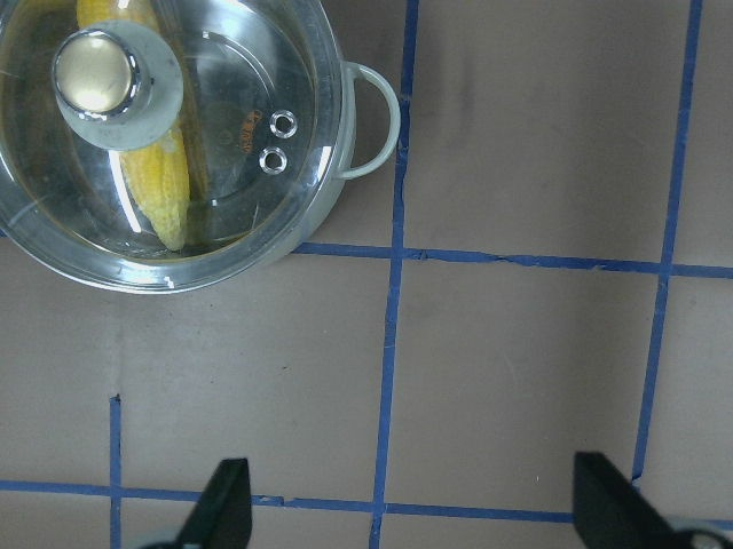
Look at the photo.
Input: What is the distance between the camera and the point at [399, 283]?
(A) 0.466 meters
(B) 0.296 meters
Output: A
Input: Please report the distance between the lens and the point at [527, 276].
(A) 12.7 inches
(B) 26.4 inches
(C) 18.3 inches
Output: C
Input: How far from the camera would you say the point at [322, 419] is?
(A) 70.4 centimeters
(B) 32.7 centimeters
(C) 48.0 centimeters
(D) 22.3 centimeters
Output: C
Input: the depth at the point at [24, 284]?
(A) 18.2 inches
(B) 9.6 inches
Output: A
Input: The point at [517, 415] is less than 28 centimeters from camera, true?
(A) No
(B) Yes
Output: A
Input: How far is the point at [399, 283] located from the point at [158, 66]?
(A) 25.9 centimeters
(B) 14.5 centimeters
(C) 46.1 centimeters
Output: A
